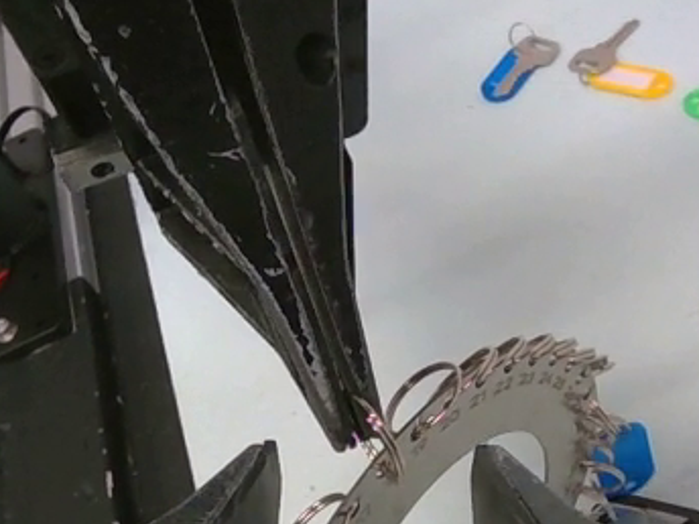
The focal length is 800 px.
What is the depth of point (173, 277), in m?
0.469
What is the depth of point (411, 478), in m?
0.190
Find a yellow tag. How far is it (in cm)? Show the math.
Pixel: (626, 80)
Edge pixels: (598, 75), (670, 87)
Apparent span = sqrt((670 - 598)**2 + (87 - 75)**2) = 73 px
Real span ~ 4.1 cm
Distance = focal length * real span / apparent span = 800 * 4.1 / 73 = 44.9 cm
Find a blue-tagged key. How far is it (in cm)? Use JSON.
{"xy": [531, 51], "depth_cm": 48.1}
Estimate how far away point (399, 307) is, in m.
0.410
